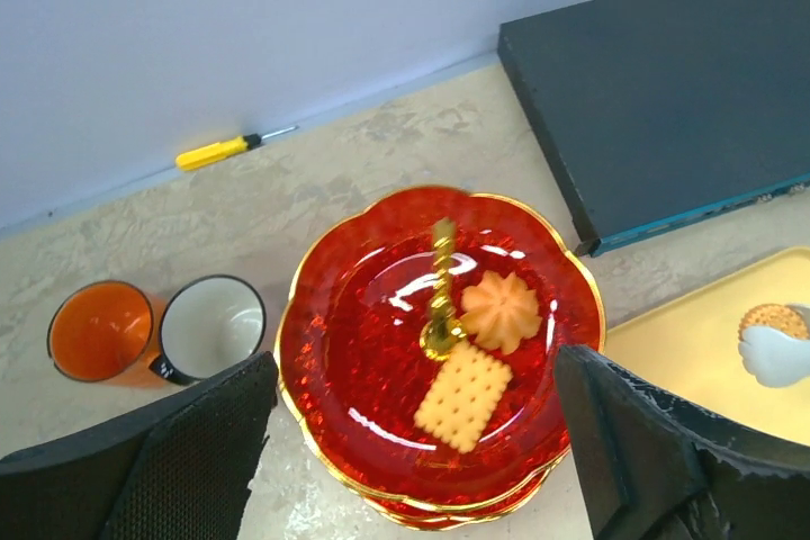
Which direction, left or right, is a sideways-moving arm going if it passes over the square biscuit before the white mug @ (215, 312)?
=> Left.
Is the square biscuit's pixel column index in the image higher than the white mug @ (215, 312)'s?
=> Yes.
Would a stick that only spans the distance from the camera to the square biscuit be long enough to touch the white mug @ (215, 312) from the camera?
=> No.
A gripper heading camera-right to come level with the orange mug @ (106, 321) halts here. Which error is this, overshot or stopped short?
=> Overshot.
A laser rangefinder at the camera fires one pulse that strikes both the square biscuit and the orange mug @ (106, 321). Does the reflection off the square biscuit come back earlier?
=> Yes.
